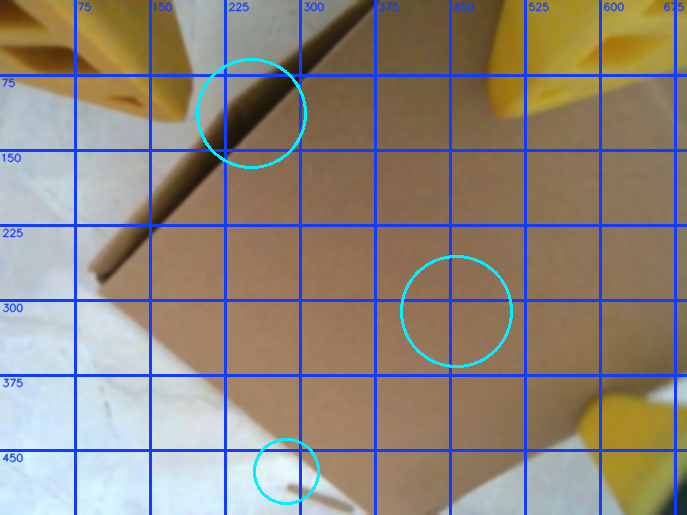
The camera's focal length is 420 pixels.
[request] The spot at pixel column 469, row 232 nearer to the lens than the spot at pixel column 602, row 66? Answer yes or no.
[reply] no
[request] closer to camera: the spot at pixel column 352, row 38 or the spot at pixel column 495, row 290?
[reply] the spot at pixel column 352, row 38
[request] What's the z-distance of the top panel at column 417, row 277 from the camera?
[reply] about 11.7cm
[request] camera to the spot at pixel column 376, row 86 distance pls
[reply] about 9.9cm
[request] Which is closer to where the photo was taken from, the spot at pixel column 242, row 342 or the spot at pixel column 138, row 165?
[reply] the spot at pixel column 242, row 342
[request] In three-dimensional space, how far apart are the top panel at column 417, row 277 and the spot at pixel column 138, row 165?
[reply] about 12.5cm
